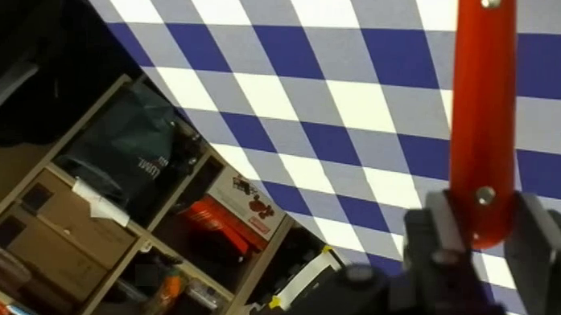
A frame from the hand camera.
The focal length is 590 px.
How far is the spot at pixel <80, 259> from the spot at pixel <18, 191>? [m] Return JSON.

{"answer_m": 0.25}

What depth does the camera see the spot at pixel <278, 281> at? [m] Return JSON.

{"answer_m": 1.94}

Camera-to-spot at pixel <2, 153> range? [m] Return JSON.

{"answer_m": 1.87}

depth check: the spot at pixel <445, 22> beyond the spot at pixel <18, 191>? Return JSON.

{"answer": false}

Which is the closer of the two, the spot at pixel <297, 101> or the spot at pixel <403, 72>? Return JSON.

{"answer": "spot at pixel <403, 72>"}

